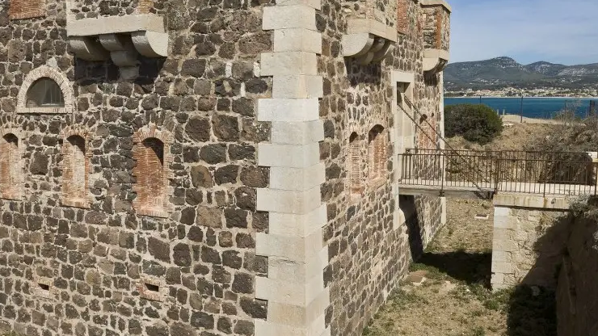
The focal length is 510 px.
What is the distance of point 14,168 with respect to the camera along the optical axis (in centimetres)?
981

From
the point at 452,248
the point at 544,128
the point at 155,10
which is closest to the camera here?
the point at 155,10

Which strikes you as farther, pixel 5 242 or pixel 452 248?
pixel 452 248

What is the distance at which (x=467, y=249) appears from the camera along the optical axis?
1452cm

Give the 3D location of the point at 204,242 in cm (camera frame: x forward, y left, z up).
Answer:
(800, 142, -111)

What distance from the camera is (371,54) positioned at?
8712 millimetres

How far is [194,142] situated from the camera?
785 cm

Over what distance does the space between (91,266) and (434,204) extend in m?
9.87

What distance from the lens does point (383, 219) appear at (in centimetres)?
1096

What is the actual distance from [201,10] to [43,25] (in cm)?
331

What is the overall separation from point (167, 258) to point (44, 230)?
2.76 m

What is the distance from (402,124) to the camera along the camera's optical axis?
39.1ft

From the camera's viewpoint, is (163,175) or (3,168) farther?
(3,168)

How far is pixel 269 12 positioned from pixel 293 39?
56 cm

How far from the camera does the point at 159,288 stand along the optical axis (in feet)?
28.0

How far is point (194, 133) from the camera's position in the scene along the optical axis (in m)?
7.83

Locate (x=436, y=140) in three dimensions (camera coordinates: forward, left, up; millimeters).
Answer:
(15206, -4169, 831)

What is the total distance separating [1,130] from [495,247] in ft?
33.9

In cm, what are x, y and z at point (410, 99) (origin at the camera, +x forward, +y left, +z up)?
(1250, -280, 171)

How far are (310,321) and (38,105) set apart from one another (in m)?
6.10

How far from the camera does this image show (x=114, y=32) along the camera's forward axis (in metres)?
7.71

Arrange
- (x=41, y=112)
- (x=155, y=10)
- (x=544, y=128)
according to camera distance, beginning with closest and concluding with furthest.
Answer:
1. (x=155, y=10)
2. (x=41, y=112)
3. (x=544, y=128)

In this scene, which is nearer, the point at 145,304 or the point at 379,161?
the point at 145,304
